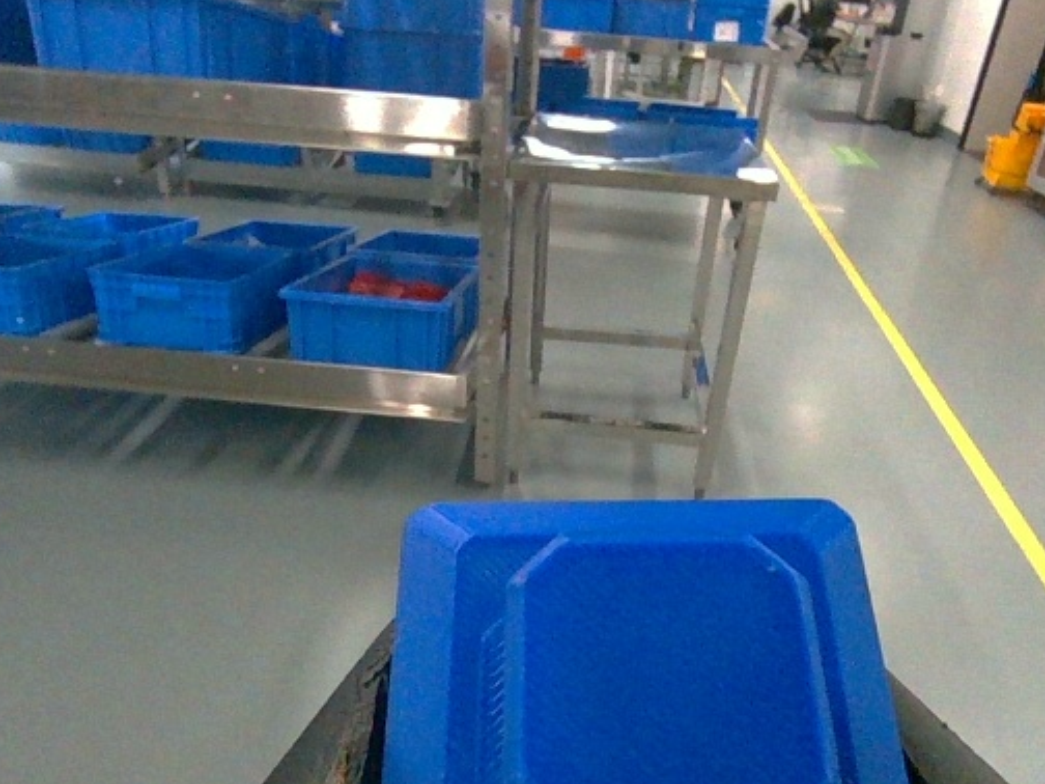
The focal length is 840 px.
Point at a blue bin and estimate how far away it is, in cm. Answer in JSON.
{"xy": [643, 735], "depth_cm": 6.5}
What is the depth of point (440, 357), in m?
1.775
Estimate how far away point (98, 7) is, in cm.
150.5
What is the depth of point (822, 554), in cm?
7.3
